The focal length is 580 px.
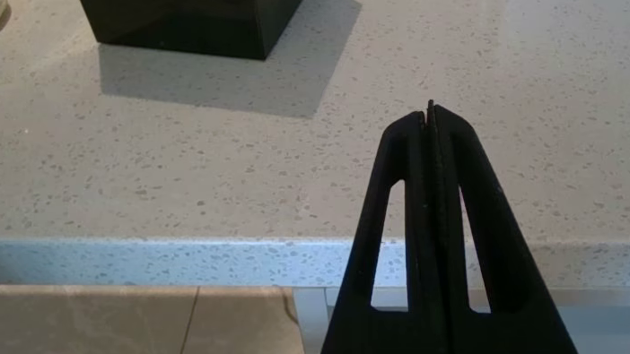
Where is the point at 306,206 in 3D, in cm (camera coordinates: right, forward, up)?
(-0.3, 30.5, -1.5)

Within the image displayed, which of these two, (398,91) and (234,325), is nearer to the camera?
(398,91)

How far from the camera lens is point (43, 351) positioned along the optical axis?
1247 millimetres

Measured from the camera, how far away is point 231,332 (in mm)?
1227

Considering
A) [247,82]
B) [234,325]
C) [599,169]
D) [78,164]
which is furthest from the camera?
[234,325]

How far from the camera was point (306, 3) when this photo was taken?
0.452 m

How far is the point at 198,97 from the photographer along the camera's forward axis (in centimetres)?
37.8

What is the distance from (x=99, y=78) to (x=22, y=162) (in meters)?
0.082

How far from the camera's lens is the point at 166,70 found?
0.402 metres

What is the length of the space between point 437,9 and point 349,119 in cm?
14.5

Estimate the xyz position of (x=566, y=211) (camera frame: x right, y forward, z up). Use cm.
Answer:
(13.1, 28.9, -1.8)

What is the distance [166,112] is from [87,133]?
47mm

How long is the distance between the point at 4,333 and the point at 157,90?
1.110 m

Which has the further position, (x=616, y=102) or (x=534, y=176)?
(x=616, y=102)

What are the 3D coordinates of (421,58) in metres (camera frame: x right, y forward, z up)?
(0.074, 0.390, 0.082)

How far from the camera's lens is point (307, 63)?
396mm

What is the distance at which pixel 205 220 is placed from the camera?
305mm

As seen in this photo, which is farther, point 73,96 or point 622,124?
point 73,96

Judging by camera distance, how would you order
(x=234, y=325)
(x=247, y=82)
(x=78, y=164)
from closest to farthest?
(x=78, y=164) → (x=247, y=82) → (x=234, y=325)

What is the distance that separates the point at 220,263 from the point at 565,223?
17.7cm

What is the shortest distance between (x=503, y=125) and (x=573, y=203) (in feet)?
0.224

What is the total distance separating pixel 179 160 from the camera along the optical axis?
338mm

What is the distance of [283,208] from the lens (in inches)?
12.02
